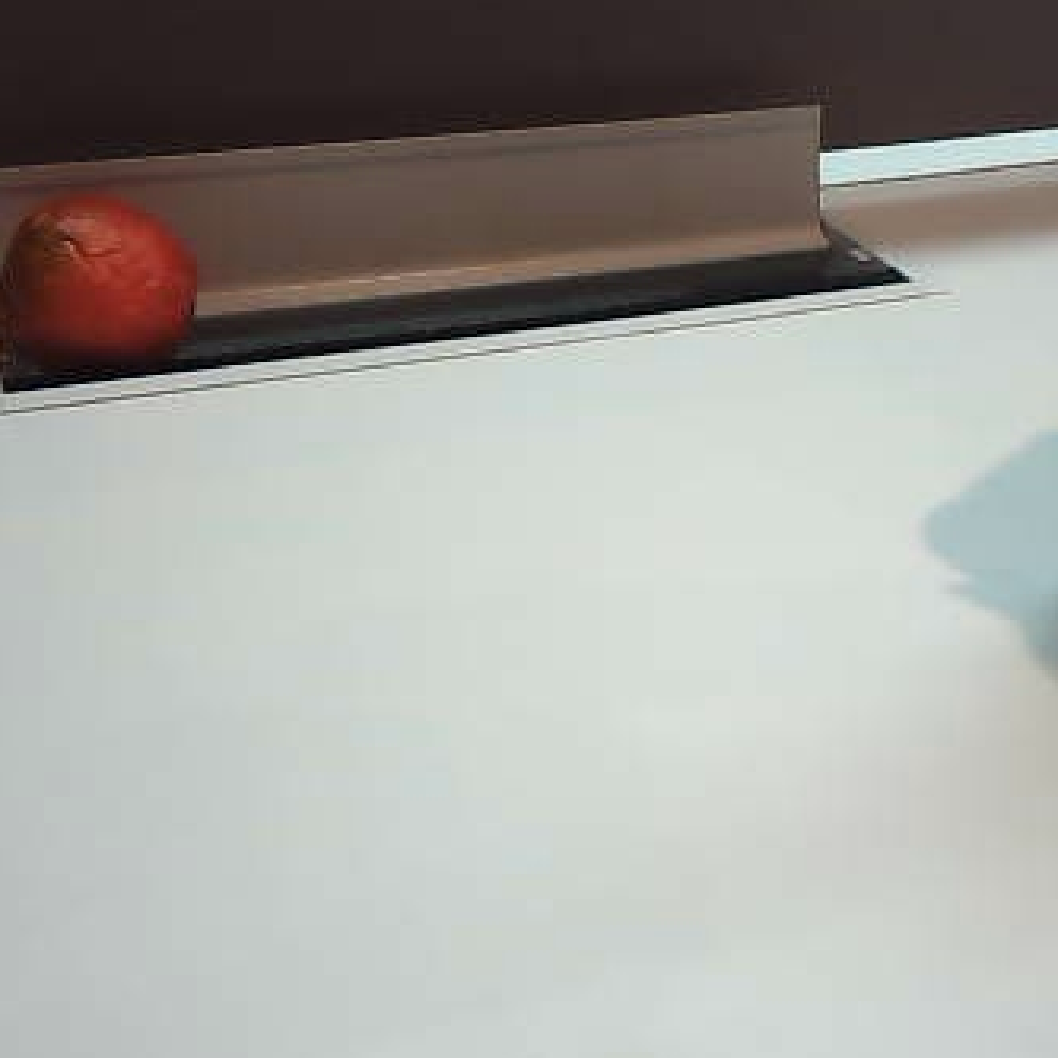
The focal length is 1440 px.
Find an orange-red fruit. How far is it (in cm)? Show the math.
Location: (93, 278)
Edge pixels: (95, 195), (95, 363)
Size in pixels = 363 - 195 = 168 px
Physical size ~ 6.2 cm
Distance = focal length * physical size / size in pixels = 1440 * 6.2 / 168 = 53.1 cm
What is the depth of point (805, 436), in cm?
50.3
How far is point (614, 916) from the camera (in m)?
0.305
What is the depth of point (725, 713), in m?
0.366
